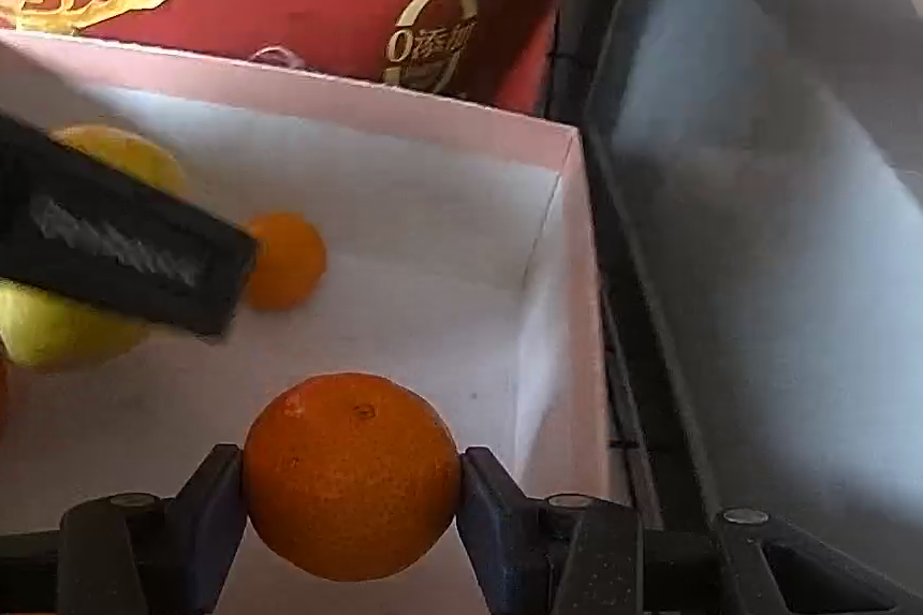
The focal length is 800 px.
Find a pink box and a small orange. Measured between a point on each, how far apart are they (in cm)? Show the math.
Pink box: at (449, 213), depth ~ 25.0 cm
Small orange: at (348, 459), depth ~ 10.9 cm
Gap across the image ~ 5.5 cm
Depth gap = 25.0 - 10.9 = 14.1 cm
Straight-line distance = sqrt(gap across the image**2 + depth gap**2) = sqrt(5.5**2 + 14.1**2) = 15.1 cm
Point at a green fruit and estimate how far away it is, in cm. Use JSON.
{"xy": [38, 328], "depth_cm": 16.2}
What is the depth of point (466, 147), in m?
0.234
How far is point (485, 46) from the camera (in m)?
0.236
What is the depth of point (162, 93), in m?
0.235
